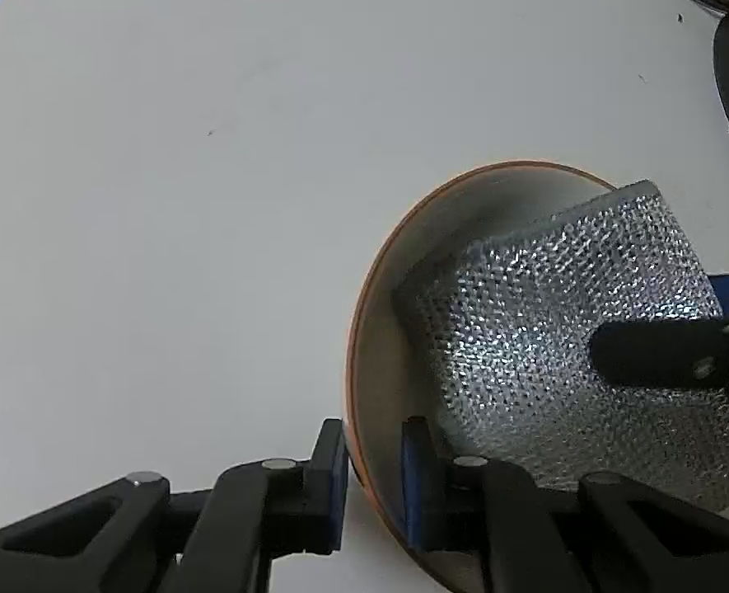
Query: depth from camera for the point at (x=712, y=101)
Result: 0.292 m
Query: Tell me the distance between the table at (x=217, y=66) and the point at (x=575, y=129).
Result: 0.151 m
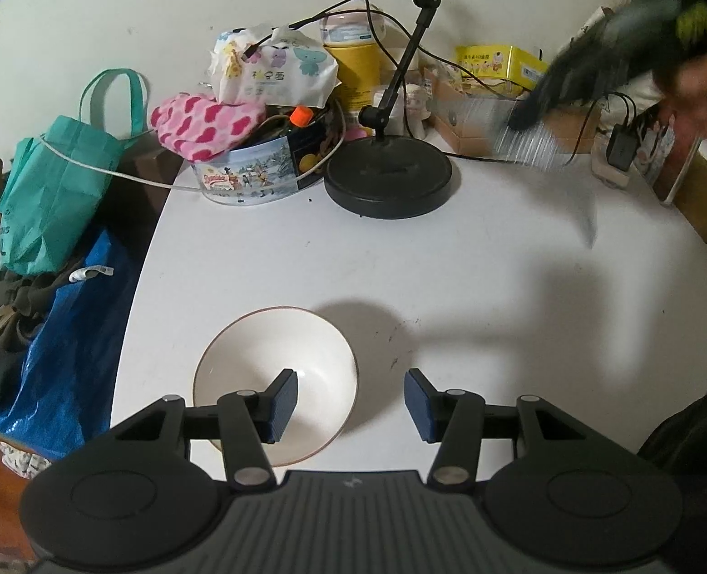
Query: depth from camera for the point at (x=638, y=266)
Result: 0.325 m
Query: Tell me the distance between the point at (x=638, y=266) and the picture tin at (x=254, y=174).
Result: 0.510 m
